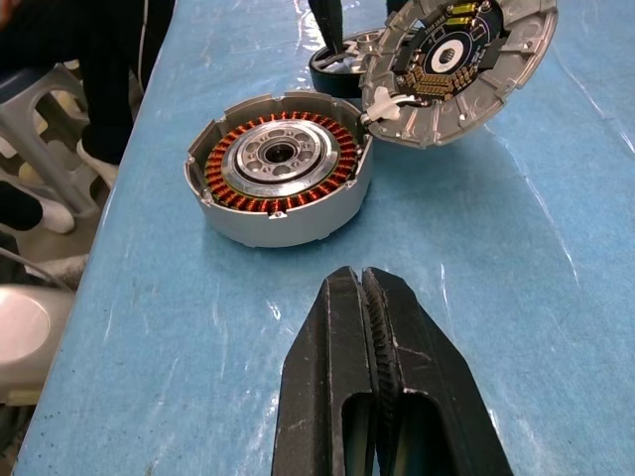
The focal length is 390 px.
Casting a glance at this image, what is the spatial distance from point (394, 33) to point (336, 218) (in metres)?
0.103

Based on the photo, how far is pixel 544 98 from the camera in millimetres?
252

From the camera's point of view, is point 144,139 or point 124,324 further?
point 144,139

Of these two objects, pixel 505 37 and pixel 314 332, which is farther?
pixel 505 37

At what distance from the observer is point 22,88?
1040 millimetres

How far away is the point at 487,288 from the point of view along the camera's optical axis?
6.90 inches

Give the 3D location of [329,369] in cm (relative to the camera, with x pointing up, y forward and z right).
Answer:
(-2.1, 6.5, 0.3)

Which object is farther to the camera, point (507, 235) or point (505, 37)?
point (507, 235)

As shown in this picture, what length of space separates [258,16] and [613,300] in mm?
349

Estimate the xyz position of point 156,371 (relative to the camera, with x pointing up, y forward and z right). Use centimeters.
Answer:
(-5.4, 16.6, -6.5)

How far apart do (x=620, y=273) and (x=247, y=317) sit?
6.56 inches

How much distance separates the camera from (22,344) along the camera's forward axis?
310 mm

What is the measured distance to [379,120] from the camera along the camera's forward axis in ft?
0.630

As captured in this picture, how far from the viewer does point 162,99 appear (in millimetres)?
288

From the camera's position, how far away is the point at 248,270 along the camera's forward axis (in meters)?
0.192

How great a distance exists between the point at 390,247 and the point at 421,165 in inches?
2.39

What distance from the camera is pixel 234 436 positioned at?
0.149 meters
